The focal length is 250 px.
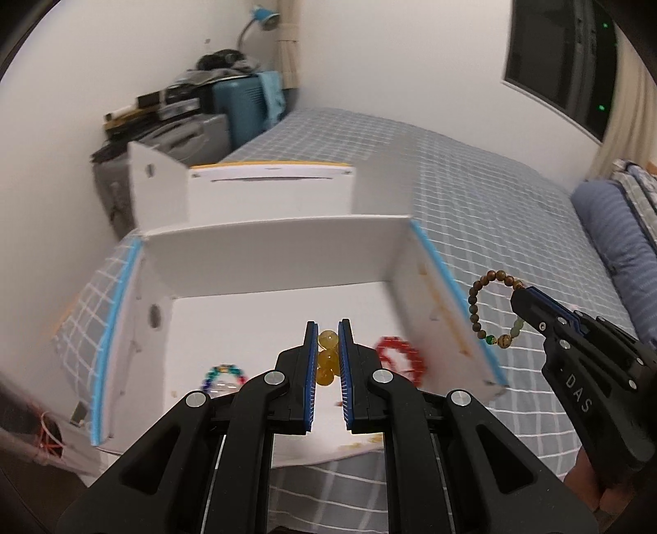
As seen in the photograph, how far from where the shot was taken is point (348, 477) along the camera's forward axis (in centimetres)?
19.2

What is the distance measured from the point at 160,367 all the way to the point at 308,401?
26.6 centimetres

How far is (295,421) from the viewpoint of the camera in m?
0.06

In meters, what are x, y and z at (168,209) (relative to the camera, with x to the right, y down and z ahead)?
(-0.238, -0.091, 0.318)

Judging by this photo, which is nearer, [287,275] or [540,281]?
[287,275]

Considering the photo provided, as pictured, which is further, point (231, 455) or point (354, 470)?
point (354, 470)

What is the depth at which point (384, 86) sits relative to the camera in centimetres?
91.4

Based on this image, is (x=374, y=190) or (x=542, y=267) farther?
(x=542, y=267)

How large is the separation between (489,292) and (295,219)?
0.35m

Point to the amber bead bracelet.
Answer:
(327, 357)

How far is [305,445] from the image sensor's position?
0.703 feet

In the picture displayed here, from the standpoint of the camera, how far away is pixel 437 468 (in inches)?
1.54

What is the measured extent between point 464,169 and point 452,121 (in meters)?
0.34

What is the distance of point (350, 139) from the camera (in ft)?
2.84

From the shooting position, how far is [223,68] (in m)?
0.68

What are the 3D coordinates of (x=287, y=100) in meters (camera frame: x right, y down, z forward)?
(-0.201, -0.871, 1.076)

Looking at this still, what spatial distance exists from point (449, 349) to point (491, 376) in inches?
2.53

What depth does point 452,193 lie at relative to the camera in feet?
2.18

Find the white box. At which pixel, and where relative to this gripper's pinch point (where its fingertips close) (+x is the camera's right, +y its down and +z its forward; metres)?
(271, 250), offset (-0.064, -0.057, 0.160)
